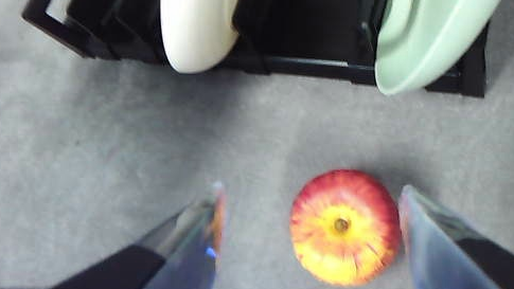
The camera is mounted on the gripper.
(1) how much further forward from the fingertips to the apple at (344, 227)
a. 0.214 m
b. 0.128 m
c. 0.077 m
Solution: b
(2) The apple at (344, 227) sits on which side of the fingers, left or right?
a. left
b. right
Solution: b
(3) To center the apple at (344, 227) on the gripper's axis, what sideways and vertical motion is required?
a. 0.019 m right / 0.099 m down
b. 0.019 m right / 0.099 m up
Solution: a
